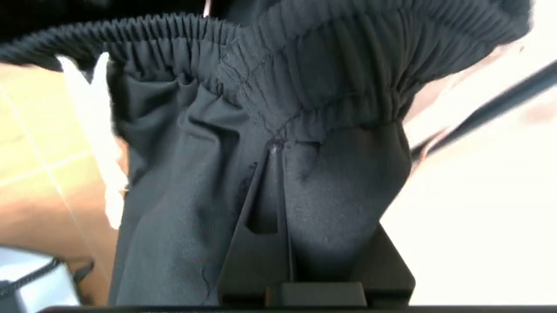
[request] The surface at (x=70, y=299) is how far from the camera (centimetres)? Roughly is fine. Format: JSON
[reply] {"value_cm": 70}
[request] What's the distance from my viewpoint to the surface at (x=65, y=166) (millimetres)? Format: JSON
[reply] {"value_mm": 1034}
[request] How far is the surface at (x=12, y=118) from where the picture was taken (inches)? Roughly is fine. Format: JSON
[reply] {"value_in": 40}
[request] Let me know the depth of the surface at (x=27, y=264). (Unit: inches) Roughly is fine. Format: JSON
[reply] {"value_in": 27}
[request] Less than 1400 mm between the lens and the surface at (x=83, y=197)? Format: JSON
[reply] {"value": true}
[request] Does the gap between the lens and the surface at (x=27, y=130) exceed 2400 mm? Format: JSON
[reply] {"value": false}
